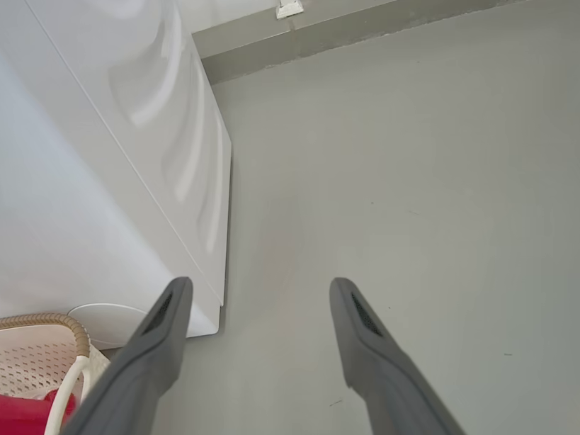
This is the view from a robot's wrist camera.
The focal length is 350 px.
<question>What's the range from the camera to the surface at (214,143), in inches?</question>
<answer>21.1 in</answer>
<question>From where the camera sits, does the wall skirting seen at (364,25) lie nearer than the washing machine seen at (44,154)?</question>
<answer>no</answer>
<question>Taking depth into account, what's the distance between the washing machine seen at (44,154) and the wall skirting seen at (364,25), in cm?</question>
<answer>80.5 cm</answer>
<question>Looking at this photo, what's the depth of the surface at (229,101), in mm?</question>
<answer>803 mm</answer>
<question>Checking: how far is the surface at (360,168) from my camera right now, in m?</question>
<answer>0.568 m</answer>
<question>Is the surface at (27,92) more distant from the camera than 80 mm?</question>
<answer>yes</answer>
